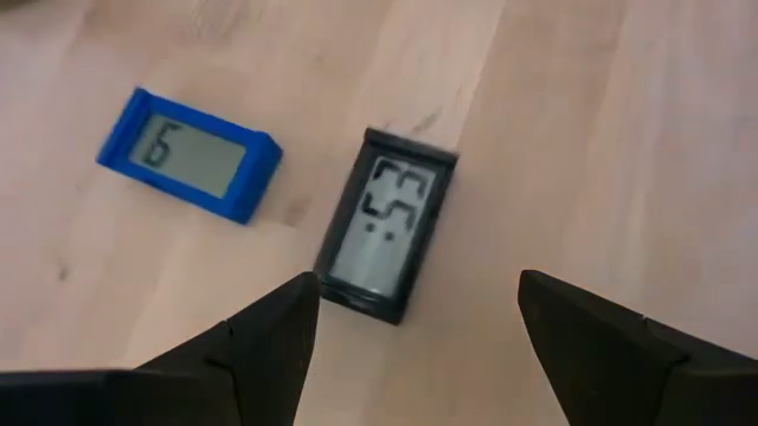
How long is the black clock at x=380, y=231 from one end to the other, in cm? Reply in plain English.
Around 6.4 centimetres, longest side.
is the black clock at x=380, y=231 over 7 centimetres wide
No
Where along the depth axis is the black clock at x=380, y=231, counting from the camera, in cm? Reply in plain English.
13.5 centimetres or so.
